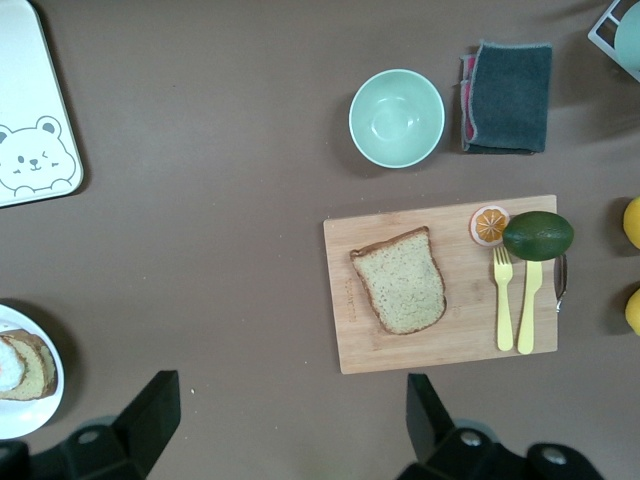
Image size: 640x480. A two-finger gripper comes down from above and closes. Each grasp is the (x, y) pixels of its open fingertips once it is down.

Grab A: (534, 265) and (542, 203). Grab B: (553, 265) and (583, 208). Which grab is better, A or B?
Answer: A

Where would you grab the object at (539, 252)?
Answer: [[532, 265], [535, 203]]

